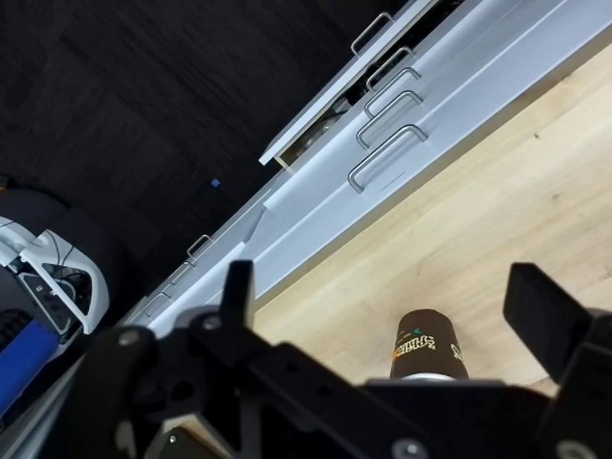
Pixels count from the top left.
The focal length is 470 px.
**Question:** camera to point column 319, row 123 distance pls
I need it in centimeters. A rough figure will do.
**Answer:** About 112 cm

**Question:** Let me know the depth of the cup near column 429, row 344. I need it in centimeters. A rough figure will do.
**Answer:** About 47 cm

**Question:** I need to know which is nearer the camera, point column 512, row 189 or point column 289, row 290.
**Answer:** Point column 512, row 189

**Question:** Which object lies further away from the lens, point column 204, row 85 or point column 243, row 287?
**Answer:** Point column 204, row 85

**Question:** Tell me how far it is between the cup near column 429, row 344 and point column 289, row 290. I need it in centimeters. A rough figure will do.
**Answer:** About 17 cm

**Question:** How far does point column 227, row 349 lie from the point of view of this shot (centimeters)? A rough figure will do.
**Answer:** About 10 cm

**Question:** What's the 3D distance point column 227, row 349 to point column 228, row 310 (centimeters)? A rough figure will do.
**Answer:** About 2 cm

